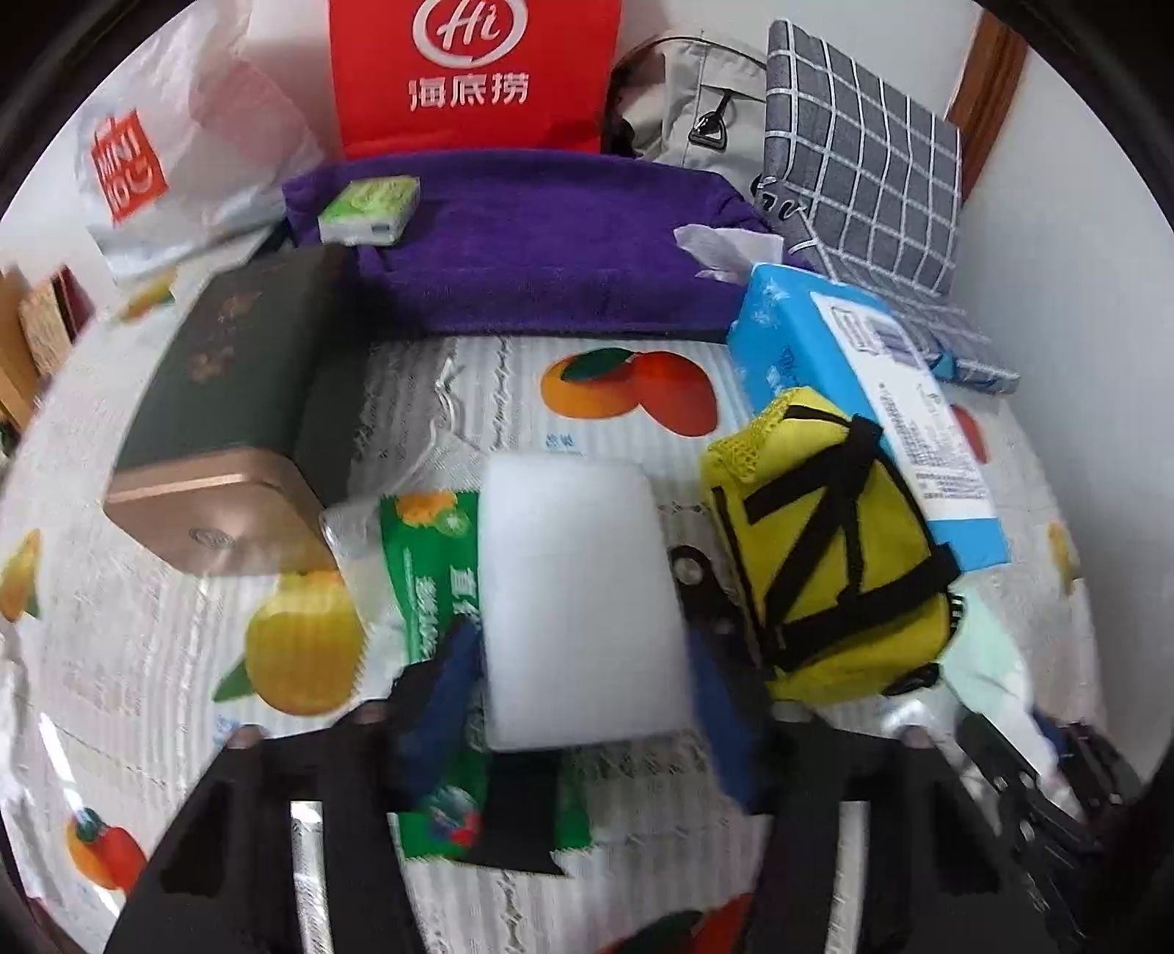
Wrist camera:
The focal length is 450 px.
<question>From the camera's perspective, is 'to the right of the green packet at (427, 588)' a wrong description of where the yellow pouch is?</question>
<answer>no</answer>
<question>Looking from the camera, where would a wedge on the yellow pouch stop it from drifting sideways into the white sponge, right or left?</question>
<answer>left</answer>
